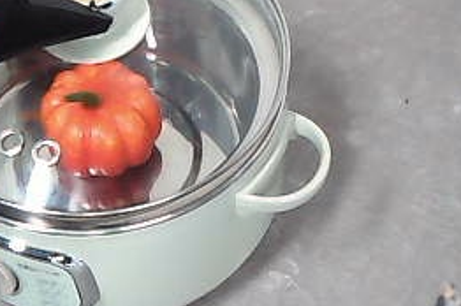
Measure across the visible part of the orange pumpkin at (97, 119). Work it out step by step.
Real size ≈ 7.1 cm
Endpoints: (56, 140), (152, 92)
Size in the image = √((152 − 56)² + (140 − 92)²) = 107 px
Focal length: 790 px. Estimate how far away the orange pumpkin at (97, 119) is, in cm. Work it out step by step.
Depth = focal length × real size ÷ size in the image = 790 × 7.1 ÷ 107 = 52.4 cm
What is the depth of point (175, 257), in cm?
45.8
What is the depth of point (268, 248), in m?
0.57
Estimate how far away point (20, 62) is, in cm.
57.9
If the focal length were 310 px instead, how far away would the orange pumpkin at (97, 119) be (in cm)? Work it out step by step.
Depth = focal length × real size ÷ size in the image = 310 × 7.1 ÷ 107 = 20.6 cm
